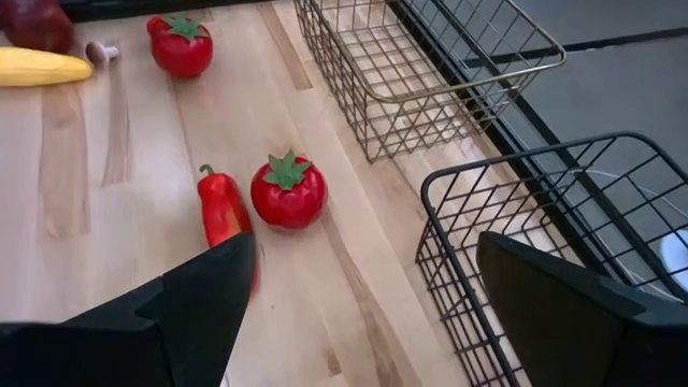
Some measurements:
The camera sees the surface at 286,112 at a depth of 0.43 metres.
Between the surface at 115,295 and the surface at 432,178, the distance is 0.28 metres.
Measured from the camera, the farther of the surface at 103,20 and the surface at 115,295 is the surface at 103,20.
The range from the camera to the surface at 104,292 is 0.29 metres.
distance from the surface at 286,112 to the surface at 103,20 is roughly 0.30 metres
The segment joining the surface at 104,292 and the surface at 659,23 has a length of 3.50 metres.
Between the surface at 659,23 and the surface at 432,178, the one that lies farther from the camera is the surface at 659,23.
